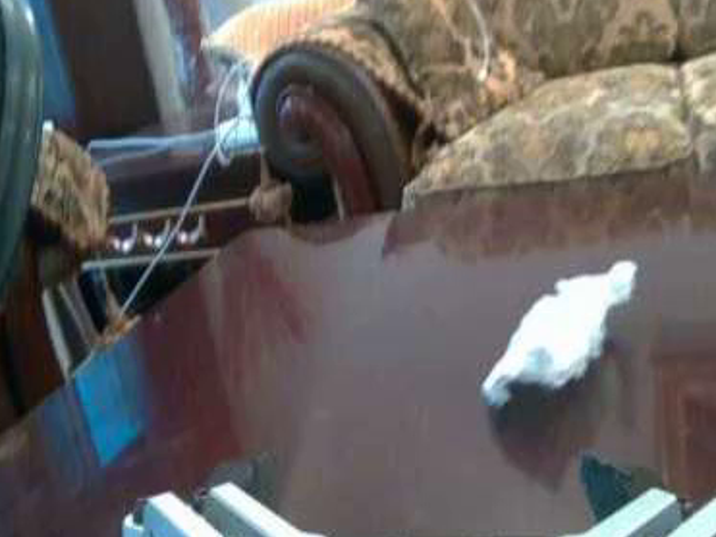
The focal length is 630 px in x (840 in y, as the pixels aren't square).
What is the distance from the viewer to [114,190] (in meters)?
1.659

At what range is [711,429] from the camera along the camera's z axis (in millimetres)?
346

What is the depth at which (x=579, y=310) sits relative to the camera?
1.344 ft

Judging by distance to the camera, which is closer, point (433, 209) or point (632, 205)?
point (632, 205)

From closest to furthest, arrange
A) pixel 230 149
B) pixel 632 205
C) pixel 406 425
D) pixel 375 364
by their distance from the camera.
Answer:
pixel 406 425 < pixel 375 364 < pixel 632 205 < pixel 230 149

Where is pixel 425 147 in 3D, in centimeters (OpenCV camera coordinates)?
(13.8, -18.6, 126.9)

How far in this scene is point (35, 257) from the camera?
1.004 m

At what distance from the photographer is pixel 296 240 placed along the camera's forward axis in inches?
32.41

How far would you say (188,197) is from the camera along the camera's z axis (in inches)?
60.29

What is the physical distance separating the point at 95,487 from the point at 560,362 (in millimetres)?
332

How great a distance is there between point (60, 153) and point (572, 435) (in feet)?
3.171

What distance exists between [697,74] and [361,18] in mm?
719

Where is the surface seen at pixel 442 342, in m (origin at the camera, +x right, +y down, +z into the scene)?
(0.070, 0.045, 0.511)

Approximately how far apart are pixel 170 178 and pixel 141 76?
1.067 meters

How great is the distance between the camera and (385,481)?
1.256ft

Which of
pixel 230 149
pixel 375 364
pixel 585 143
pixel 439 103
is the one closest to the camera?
pixel 375 364

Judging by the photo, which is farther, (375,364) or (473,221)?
(473,221)

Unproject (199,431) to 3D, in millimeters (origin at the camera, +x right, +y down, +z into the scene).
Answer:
(-121, 94, 486)

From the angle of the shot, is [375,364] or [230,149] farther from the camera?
[230,149]

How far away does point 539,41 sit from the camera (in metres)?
1.572

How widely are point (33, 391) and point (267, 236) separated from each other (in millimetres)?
458

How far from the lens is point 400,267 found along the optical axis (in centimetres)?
66.6

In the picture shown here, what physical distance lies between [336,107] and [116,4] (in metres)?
1.520
